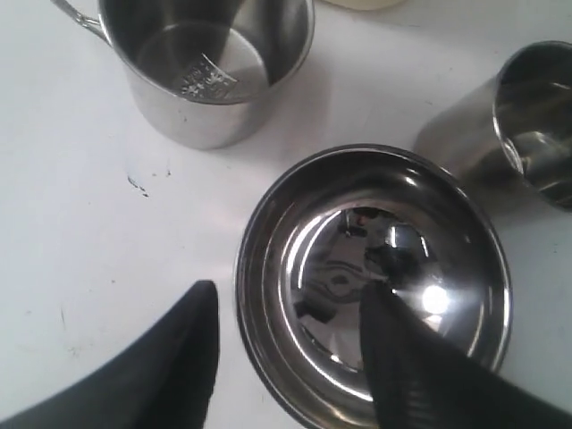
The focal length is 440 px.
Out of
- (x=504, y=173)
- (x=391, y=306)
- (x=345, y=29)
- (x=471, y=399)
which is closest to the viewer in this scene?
(x=471, y=399)

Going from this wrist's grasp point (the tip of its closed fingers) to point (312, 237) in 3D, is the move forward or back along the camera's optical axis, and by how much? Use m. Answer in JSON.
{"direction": "forward", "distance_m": 0.087}

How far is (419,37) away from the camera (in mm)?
298

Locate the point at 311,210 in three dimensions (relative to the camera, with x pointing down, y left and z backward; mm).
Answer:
(7, -13, -205)

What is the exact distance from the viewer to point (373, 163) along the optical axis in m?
0.200

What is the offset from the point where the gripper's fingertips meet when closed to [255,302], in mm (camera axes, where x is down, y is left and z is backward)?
(15, 14, -72)

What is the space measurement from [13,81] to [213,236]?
0.129 m

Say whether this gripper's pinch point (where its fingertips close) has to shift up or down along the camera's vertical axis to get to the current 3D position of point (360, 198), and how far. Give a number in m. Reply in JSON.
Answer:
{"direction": "up", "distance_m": 0.030}

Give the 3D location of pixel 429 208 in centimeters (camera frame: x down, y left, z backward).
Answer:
(0.7, -6.8, -20.6)

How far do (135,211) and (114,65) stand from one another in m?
0.083

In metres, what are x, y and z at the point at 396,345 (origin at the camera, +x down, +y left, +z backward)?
(0.035, -0.026, -0.102)

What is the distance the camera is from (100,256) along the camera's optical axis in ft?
0.708

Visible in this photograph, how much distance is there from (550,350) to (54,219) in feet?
0.905

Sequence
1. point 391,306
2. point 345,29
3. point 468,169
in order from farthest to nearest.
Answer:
point 345,29
point 468,169
point 391,306

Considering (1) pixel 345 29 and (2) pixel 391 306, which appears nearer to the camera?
(2) pixel 391 306

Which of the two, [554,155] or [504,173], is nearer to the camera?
[504,173]

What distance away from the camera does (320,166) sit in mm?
193

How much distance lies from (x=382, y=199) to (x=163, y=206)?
11.1cm

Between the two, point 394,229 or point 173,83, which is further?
point 173,83

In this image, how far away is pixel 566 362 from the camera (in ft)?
0.825

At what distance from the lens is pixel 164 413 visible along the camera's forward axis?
0.289 feet

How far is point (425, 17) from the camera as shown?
30.3 cm

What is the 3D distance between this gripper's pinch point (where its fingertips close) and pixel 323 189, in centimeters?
9.1

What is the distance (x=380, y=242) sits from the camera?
0.209 m

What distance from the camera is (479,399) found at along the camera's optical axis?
67 millimetres

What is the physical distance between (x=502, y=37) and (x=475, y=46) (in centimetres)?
2.4

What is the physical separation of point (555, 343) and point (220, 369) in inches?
7.46
